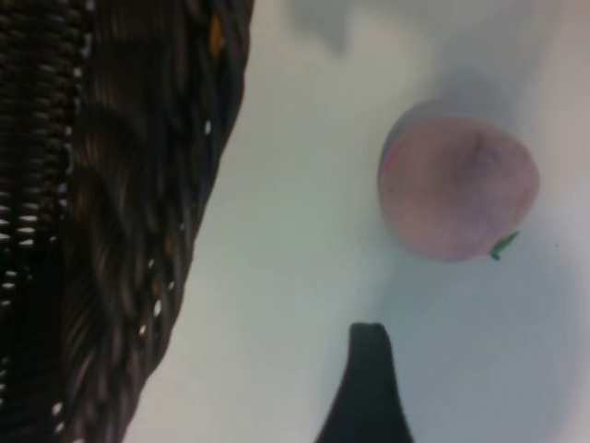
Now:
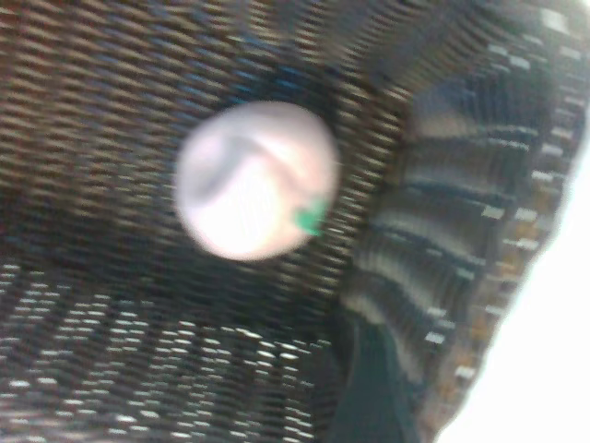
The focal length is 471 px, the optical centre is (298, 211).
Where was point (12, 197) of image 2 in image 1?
out of view
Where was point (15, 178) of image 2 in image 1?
out of view
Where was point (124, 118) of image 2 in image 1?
out of view
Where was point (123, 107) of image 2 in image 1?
out of view
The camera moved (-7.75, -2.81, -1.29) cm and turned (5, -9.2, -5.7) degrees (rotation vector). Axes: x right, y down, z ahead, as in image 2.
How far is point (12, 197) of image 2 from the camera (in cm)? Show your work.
Match in image 1: out of view, so can't triangulate
Depth ≈ 26.5 cm
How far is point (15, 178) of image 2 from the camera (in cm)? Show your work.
Match in image 1: out of view, so can't triangulate
Depth ≈ 26.4 cm
